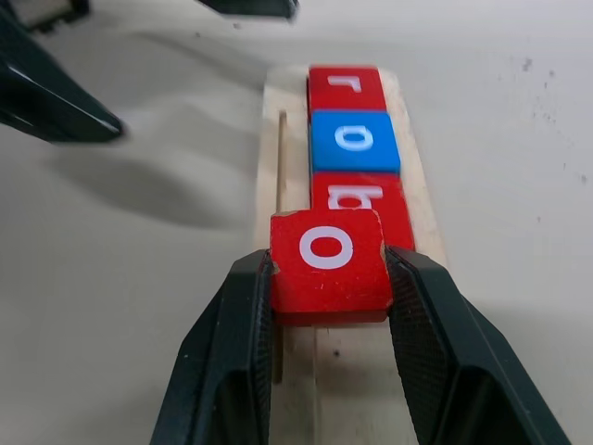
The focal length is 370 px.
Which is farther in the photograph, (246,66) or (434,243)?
(246,66)

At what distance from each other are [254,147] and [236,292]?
83mm

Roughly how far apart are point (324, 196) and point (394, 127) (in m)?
0.055

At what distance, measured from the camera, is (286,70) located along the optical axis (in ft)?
0.560

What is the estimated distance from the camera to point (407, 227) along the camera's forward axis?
0.115 meters

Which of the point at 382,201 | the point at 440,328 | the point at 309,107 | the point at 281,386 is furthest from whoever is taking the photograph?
the point at 309,107

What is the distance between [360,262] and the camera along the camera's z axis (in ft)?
0.302

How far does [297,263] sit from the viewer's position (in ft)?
0.304

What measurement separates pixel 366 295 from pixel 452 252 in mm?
48

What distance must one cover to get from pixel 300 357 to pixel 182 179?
0.256 feet

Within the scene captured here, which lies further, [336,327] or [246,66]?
[246,66]

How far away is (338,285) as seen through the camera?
8.8 cm

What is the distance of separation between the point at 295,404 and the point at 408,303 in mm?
40

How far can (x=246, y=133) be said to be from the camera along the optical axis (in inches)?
5.92

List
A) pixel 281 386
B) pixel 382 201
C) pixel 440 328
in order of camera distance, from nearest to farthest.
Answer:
pixel 440 328, pixel 281 386, pixel 382 201

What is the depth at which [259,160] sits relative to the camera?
13.8 cm

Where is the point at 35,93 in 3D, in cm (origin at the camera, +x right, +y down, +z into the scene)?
(-5.6, -2.8, 7.9)

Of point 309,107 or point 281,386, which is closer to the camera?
point 281,386

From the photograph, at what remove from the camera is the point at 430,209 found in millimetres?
127

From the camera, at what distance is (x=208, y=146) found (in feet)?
0.479

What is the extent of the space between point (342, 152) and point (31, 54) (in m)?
0.093

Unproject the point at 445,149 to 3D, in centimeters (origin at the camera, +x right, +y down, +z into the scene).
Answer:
(6.2, -2.9, 14.5)

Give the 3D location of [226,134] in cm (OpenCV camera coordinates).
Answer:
(-2.6, -3.6, 14.9)
